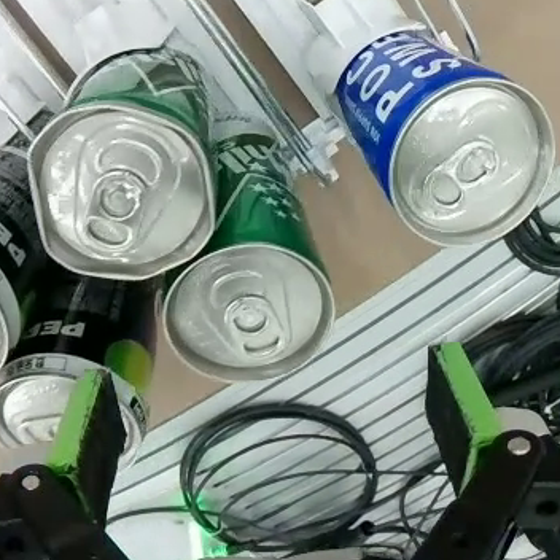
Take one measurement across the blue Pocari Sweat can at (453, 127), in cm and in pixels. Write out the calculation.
Real size ≈ 4.7 cm
Endpoints: (377, 178), (516, 85)
Size in the image = √((516 − 377)² + (178 − 85)²) = 167 px
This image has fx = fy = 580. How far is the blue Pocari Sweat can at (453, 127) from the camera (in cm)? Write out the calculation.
Distance from the camera = focal length × real size ÷ size in the image = 580 × 4.7 ÷ 167 = 16.3 cm
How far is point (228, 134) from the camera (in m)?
0.243
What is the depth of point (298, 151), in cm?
29.0
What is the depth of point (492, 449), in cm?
9.7
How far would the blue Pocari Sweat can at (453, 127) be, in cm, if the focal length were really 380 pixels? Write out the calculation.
Distance from the camera = focal length × real size ÷ size in the image = 380 × 4.7 ÷ 167 = 10.7 cm
